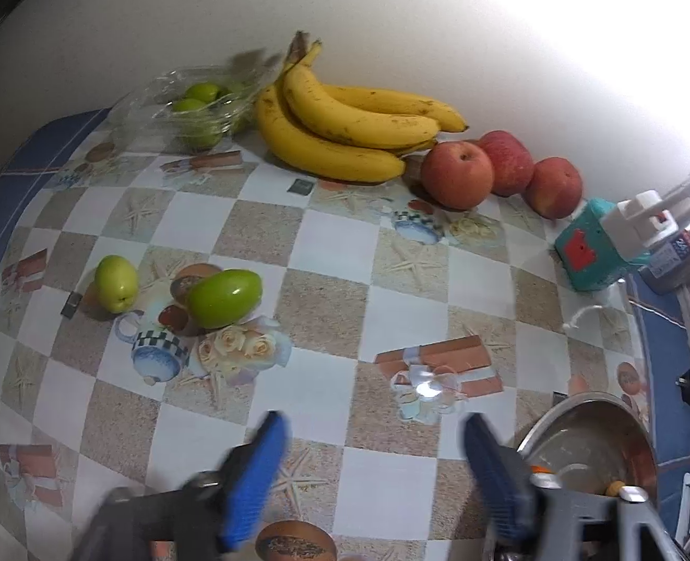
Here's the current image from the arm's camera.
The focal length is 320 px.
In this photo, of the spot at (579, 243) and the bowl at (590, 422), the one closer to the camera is the bowl at (590, 422).
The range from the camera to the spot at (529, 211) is 14 in.
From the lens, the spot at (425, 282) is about 10 in away.
